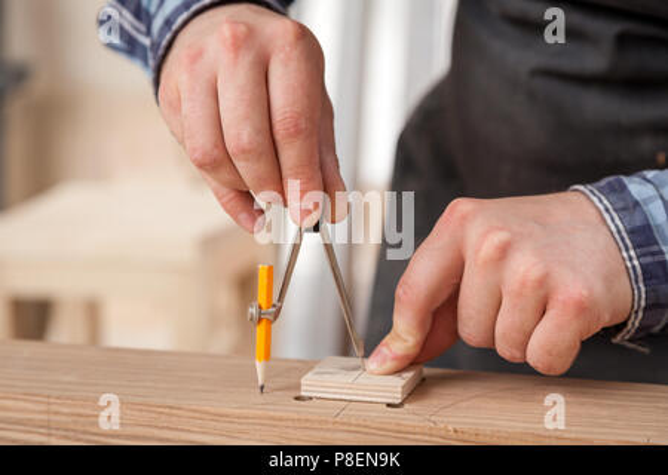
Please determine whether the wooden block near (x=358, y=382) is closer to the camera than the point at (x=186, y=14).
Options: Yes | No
Yes
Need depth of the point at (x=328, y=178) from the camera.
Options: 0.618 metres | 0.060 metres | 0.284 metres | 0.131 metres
0.618 metres
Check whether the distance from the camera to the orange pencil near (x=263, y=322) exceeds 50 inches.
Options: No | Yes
No
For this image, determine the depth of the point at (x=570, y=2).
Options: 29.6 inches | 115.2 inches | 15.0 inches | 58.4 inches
29.6 inches
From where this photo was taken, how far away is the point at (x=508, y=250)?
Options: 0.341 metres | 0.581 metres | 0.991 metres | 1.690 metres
0.581 metres
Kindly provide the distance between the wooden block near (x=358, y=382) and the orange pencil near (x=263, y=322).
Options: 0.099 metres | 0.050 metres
0.050 metres
